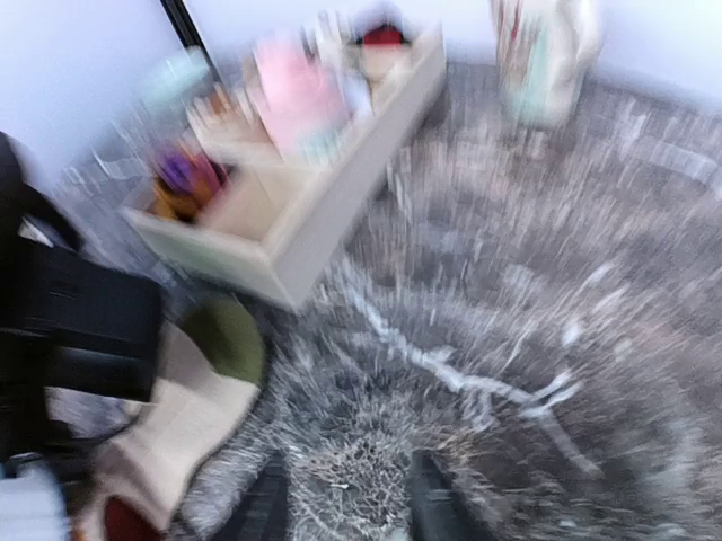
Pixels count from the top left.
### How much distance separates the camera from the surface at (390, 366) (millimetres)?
201 mm

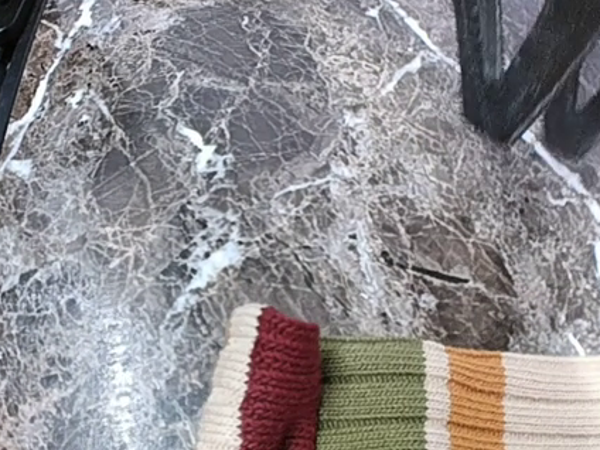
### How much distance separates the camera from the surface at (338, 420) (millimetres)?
103 mm

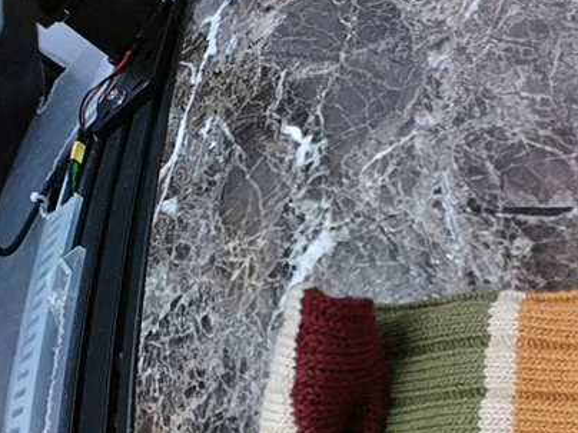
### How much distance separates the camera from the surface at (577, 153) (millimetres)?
100 mm

